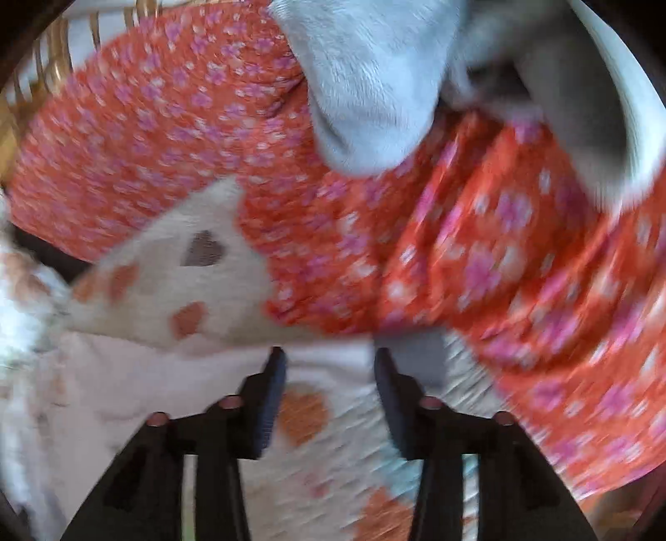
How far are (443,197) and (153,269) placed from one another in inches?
16.32

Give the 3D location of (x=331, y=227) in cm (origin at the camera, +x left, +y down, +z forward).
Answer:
(-0.4, -7.1, 30.2)

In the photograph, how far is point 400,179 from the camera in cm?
28.1

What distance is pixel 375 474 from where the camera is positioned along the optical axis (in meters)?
0.183

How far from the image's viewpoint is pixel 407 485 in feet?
0.557

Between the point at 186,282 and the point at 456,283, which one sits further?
the point at 186,282

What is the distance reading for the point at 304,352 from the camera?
26.1 centimetres

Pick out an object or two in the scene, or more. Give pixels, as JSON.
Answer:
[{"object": "light blue fleece", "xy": [366, 83]}]

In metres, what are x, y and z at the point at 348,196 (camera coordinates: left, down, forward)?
(-0.024, -0.112, 0.303)

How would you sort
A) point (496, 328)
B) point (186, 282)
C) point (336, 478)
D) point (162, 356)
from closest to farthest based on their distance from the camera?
point (336, 478), point (496, 328), point (162, 356), point (186, 282)

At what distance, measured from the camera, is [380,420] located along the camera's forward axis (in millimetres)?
214

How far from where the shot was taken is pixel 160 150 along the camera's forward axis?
1.127ft

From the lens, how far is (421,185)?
0.873 feet

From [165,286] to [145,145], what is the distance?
269mm

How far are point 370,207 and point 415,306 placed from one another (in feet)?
0.416

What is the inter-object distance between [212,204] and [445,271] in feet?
1.280

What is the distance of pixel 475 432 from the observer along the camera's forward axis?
0.063 m

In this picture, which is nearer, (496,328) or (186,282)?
(496,328)
